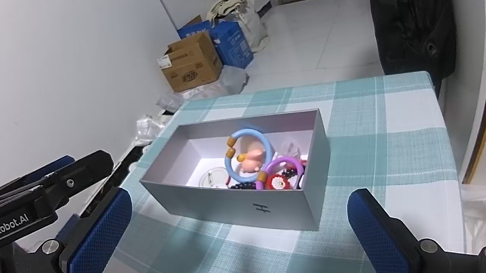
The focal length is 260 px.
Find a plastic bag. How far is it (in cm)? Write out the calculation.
Pixel: (232, 78)
Edges: (157, 100), (247, 75)
Size in the image = √((247 - 157)² + (100 - 75)²) = 93 px
Actual size ≈ 50.2 cm
Distance = focal length × actual size / size in the image = 260 × 50.2 / 93 = 140.3 cm
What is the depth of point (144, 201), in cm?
32.8
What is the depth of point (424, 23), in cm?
34.2
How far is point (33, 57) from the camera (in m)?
0.793
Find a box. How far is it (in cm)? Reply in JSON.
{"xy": [195, 148], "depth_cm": 34.8}
